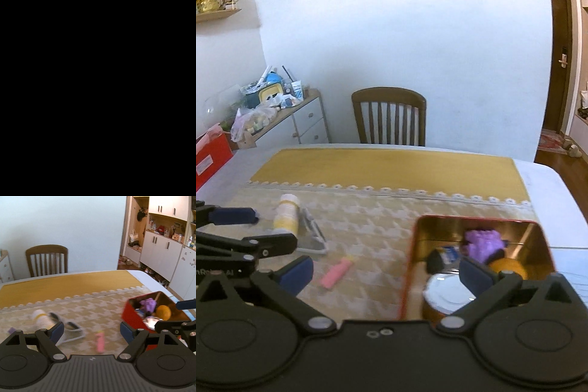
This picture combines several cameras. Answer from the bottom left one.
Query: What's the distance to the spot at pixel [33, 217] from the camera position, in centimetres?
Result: The camera is 73.3 centimetres from the spot at pixel [33, 217].
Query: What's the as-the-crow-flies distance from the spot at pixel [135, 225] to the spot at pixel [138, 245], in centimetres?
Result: Straight line: 61.5 centimetres.
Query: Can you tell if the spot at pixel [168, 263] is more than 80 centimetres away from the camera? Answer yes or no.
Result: yes
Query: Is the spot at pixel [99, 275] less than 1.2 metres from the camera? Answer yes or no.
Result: yes
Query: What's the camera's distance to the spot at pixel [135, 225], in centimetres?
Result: Roughly 254.3 centimetres from the viewpoint.
